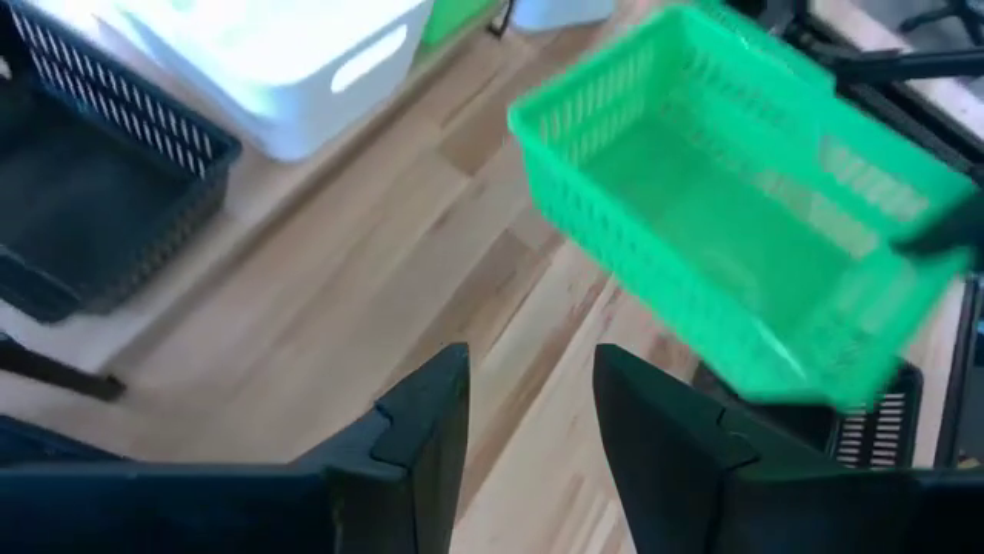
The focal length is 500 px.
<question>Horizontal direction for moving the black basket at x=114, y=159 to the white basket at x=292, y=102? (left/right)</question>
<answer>Right.</answer>
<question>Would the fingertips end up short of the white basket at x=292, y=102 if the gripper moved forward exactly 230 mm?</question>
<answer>No.</answer>
